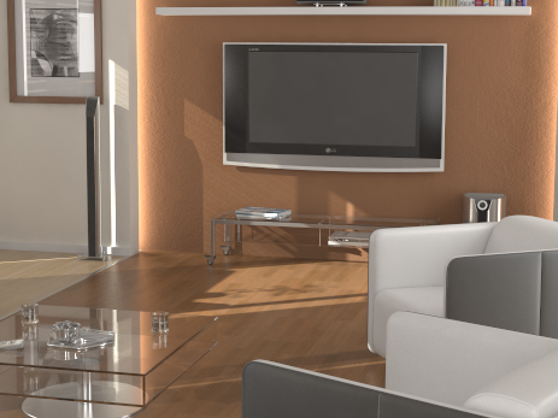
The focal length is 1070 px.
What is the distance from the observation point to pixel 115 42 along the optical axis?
25.1 ft

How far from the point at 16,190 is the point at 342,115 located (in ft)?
8.29

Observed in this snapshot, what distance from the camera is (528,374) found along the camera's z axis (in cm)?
268

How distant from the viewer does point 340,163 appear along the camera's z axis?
24.8 feet

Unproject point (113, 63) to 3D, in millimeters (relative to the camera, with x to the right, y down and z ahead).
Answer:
(-1188, -1051, 7686)

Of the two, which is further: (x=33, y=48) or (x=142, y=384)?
(x=33, y=48)

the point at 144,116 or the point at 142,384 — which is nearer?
the point at 142,384

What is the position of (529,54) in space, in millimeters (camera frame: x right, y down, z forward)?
(1702, -1048, 7205)

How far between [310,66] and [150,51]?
1.24 m

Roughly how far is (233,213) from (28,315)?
304 cm

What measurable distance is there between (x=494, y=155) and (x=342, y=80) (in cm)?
118

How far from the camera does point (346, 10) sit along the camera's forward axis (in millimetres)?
7273

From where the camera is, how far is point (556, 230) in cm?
486

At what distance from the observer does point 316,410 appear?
2.82 meters

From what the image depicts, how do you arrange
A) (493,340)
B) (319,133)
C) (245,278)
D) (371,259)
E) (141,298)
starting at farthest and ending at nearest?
(319,133) → (245,278) → (141,298) → (371,259) → (493,340)

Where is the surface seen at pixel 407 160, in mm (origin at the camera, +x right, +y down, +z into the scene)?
(900, -337, 7434)

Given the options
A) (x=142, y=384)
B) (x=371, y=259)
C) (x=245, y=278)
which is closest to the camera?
(x=142, y=384)

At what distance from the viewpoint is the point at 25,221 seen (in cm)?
804

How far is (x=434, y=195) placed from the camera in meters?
7.50

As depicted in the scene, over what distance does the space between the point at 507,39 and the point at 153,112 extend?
8.61 feet

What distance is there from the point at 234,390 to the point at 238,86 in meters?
3.33

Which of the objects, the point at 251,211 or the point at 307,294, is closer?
the point at 307,294

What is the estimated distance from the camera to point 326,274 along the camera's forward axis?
7250mm
